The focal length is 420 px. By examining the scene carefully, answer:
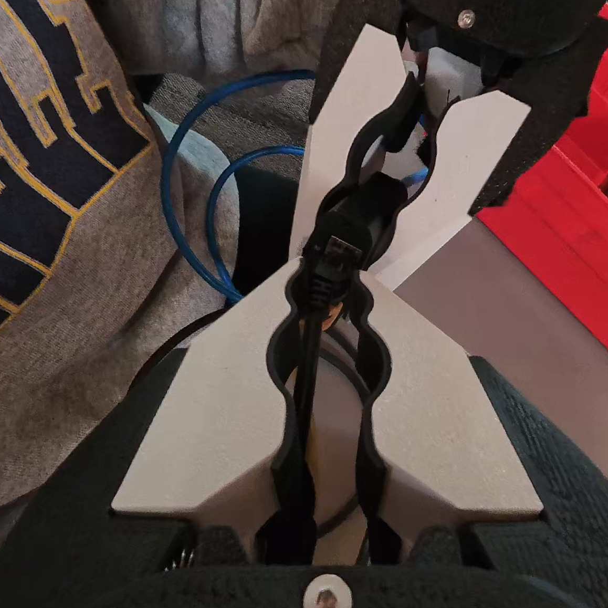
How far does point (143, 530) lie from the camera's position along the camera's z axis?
63 mm

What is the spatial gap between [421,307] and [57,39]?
0.278 metres

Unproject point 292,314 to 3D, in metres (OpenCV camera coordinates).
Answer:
(-0.002, 0.003, 0.108)

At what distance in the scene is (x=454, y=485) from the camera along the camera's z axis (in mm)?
65

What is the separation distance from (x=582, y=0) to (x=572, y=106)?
3.1cm

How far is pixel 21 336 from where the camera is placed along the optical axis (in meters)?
0.223

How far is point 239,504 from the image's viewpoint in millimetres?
67

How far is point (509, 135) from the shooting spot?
143 millimetres

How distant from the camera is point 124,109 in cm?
26.8

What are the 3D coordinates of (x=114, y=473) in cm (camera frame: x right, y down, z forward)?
(-3.1, 2.8, 7.1)

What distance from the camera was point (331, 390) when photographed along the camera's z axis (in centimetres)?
29.2

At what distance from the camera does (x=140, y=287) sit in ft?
0.917

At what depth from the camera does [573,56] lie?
0.439ft

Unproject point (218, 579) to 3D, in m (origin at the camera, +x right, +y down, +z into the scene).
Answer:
(-0.010, 0.034, 0.053)
